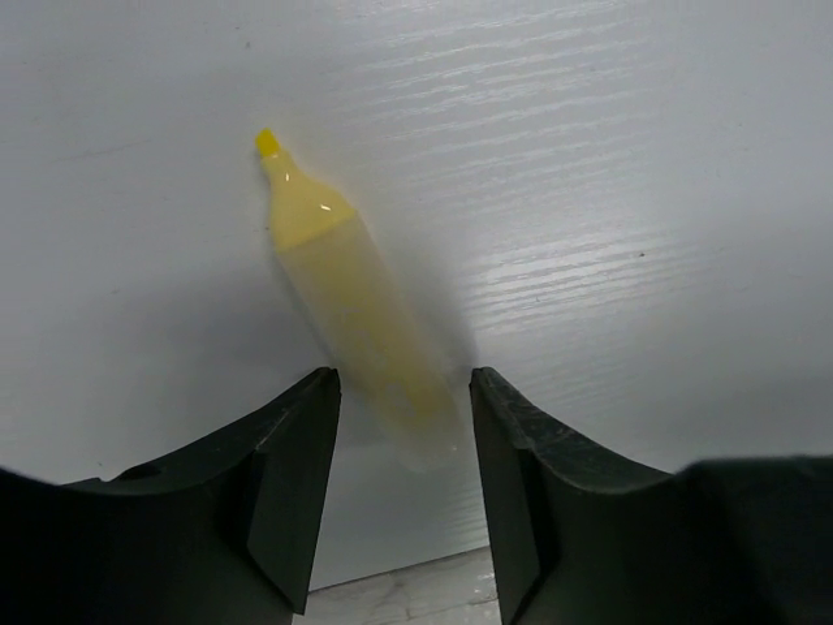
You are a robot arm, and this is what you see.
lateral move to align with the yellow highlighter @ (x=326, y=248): Left 1.9 cm.
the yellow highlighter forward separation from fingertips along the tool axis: 1.8 cm.
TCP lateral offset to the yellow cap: Left 3.2 cm.
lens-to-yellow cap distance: 12.4 cm.
